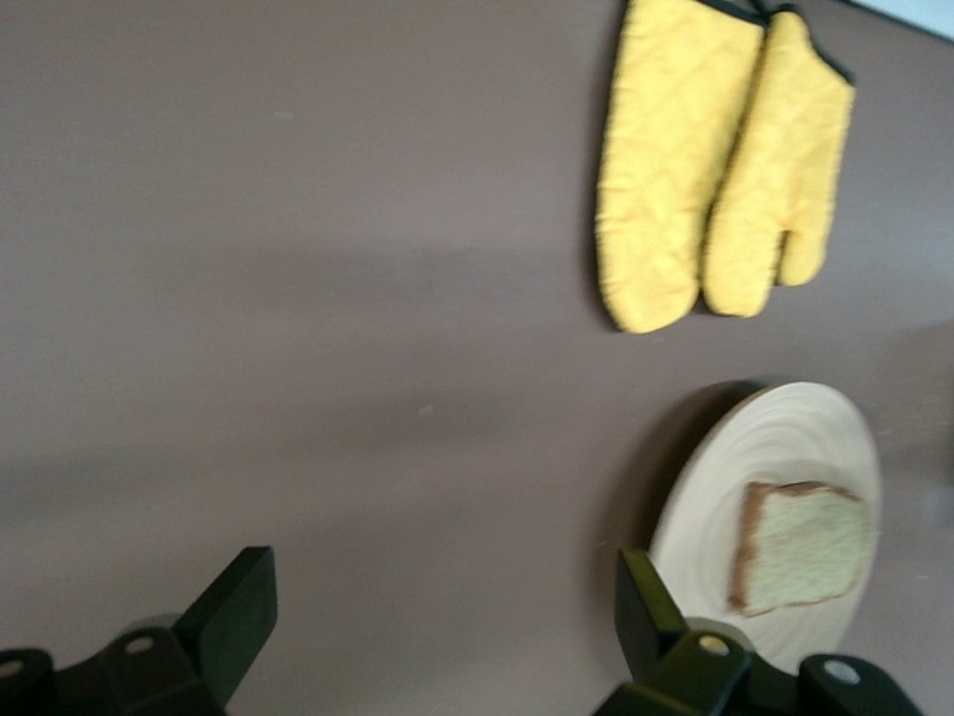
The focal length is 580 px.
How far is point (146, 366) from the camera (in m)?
0.278
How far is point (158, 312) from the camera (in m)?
0.278
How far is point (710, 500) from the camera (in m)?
0.474
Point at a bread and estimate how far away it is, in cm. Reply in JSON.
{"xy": [807, 540], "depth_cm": 51.9}
